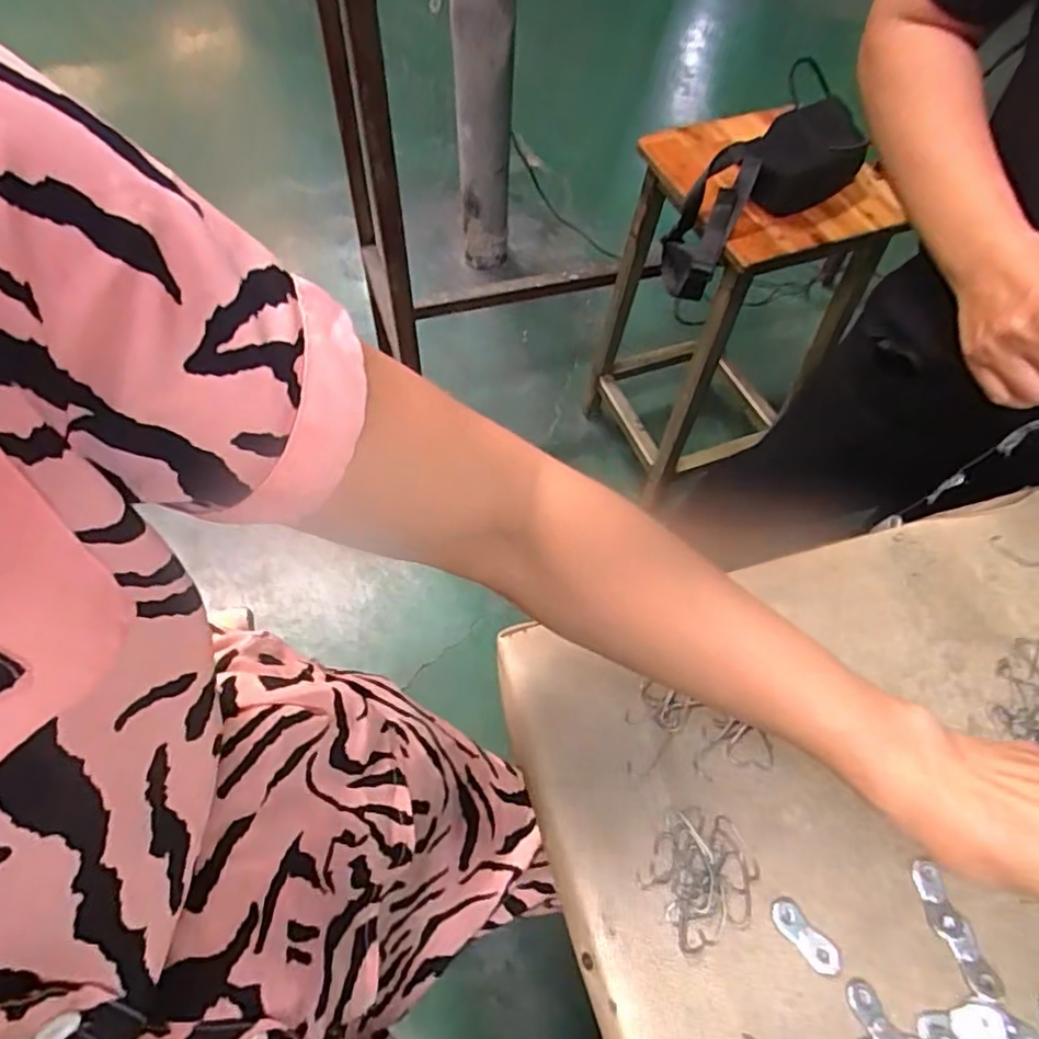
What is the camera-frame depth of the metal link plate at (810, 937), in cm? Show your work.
Edge pixels: (773, 901), (839, 974)
Real size across the line of sight ≈ 5.0 cm
Apparent size = √((839 - 773)² + (974 - 901)²) = 98 px
Focal length ≈ 670 px
Depth = focal length × real size / apparent size = 670 × 5.0 / 98 = 34.2 cm
